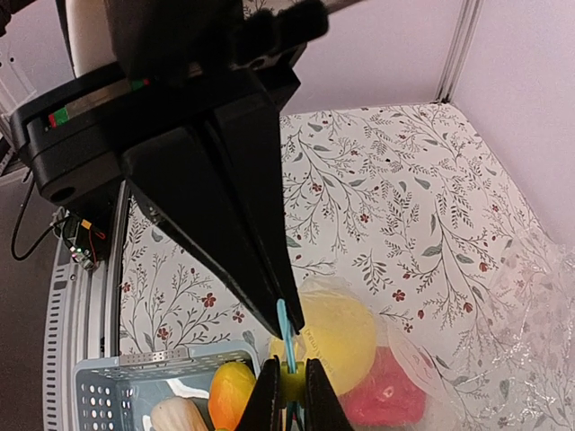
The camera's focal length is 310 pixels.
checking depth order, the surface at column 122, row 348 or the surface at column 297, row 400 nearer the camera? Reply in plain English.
It's the surface at column 297, row 400.
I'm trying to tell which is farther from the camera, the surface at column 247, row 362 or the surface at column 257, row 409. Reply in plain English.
Probably the surface at column 247, row 362.
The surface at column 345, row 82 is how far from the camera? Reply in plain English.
It's roughly 61.6 cm from the lens.
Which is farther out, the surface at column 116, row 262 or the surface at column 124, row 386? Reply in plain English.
The farther one is the surface at column 116, row 262.
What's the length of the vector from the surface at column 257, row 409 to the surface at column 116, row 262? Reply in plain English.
Estimated: 43.3 cm.
